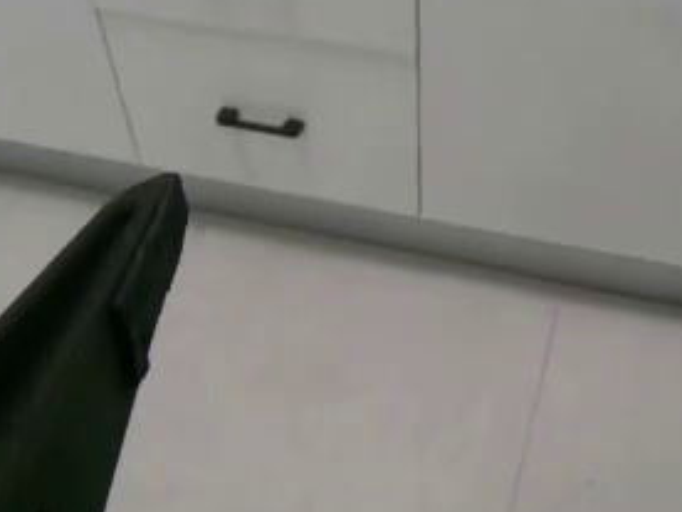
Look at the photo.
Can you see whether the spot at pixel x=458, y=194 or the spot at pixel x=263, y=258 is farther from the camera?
The spot at pixel x=263, y=258
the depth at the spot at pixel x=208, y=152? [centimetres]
101.2cm
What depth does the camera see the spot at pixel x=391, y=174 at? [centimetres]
92.5cm
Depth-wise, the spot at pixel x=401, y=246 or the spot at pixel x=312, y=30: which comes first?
The spot at pixel x=312, y=30
